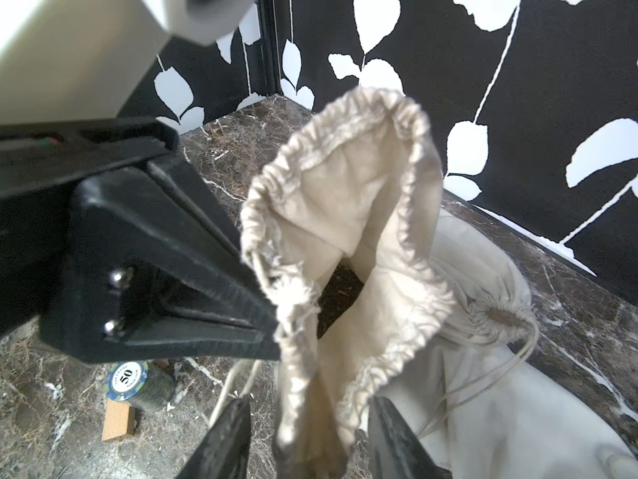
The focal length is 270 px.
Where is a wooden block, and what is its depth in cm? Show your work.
Location: (120, 413)
Opposite edges: (104, 420), (134, 424)
Apparent size = sqrt((134 - 104)**2 + (424 - 420)**2) = 30 px
True size ~ 3.2 cm
Distance from the camera = focal length * true size / apparent size = 270 * 3.2 / 30 = 28.8 cm
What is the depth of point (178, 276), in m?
0.084
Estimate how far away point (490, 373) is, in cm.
22.5
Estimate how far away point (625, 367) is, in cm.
32.4
